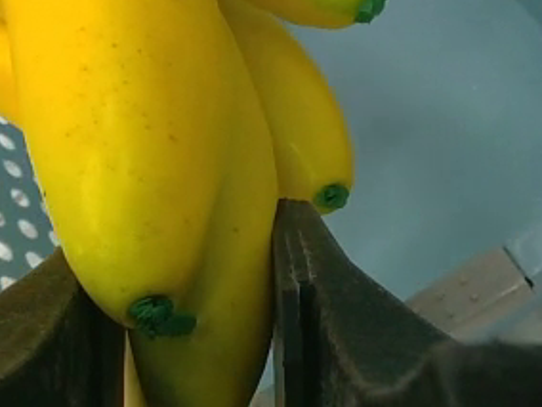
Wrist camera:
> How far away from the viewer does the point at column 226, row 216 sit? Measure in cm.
Roughly 11.4 cm.
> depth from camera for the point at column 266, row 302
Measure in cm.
Roughly 12.3 cm.
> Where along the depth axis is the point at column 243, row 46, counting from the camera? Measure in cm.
Roughly 15.1 cm.
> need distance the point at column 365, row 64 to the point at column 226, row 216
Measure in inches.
Roughly 7.6 in.
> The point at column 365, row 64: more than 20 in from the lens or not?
No.
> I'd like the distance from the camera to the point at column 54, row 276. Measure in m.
Roughly 0.102 m.
